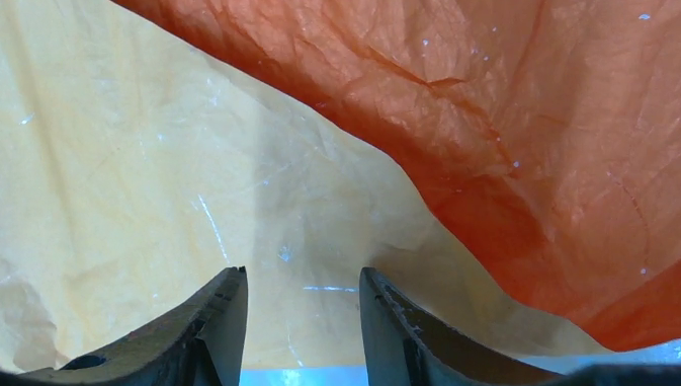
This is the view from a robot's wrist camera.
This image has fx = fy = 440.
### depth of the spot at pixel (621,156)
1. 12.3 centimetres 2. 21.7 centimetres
1

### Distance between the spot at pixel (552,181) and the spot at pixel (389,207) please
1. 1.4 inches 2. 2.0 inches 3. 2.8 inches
2

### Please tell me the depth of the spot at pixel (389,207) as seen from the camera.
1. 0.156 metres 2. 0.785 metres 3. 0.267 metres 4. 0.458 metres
1

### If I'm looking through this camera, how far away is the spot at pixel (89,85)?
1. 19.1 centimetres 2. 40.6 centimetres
1

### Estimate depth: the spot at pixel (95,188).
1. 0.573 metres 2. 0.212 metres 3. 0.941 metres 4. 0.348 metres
2

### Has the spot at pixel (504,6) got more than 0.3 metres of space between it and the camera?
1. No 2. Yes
1

